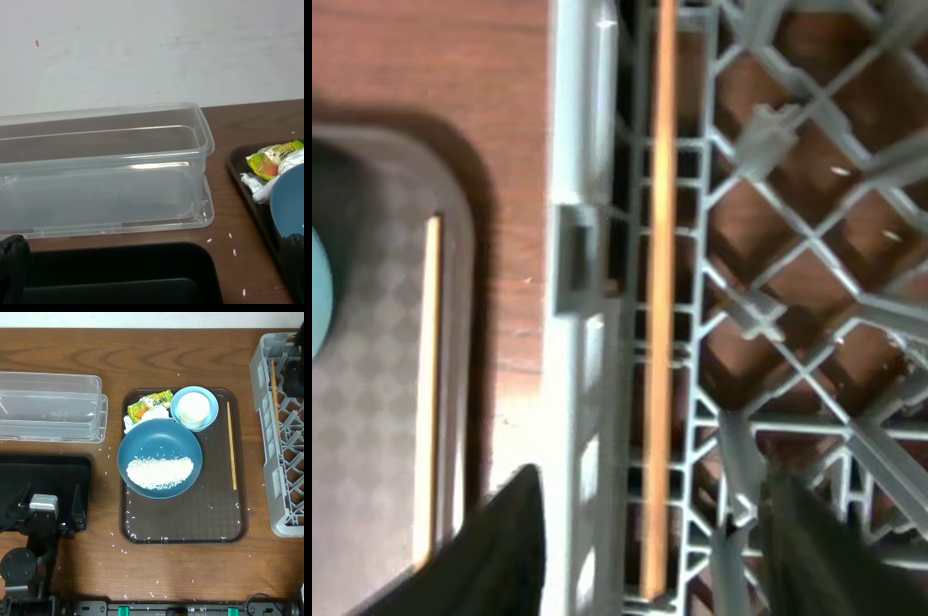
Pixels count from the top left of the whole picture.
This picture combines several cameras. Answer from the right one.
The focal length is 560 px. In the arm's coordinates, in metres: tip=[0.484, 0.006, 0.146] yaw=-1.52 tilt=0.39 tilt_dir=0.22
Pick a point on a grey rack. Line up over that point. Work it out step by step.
Grey rack: at (588, 394)
Spot straight below the gripper: (665, 378)
Offset right in the picture ≈ -0.022 m
Offset up in the picture ≈ 0.004 m
Picture right, in the arm's axes = (cos(yaw), sin(yaw)) = (cos(-1.52), sin(-1.52)) = (0.051, -0.999)
Picture up, in the arm's axes = (-sin(yaw), cos(yaw)) = (0.999, 0.051)
Move = offset right × picture right + offset up × picture up = -0.022 × (0.051, -0.999) + 0.004 × (0.999, 0.051) = (0.003, 0.022) m
Target = tip + move = (0.484, 0.006) + (0.003, 0.022) = (0.487, 0.028) m
Length of the move = √(0.003² + 0.022²) = 0.022 m
Lined up already (within 0.02 m)? 0.022 ≥ 0.02, so no
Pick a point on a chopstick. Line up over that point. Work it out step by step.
Chopstick: at (656, 257)
Spot straight below the gripper: (665, 378)
Offset right in the picture ≈ -0.004 m
Offset up in the picture ≈ 0.048 m
Picture right, in the arm's axes = (cos(yaw), sin(yaw)) = (cos(-1.52), sin(-1.52)) = (0.051, -0.999)
Picture up, in the arm's axes = (-sin(yaw), cos(yaw)) = (0.999, 0.051)
Move = offset right × picture right + offset up × picture up = -0.004 × (0.051, -0.999) + 0.048 × (0.999, 0.051) = (0.048, 0.006) m
Target = tip + move = (0.484, 0.006) + (0.048, 0.006) = (0.532, 0.012) m
Length of the move = √(0.048² + 0.006²) = 0.048 m
Lined up already (within 0.02 m)? 0.048 ≥ 0.02, so no
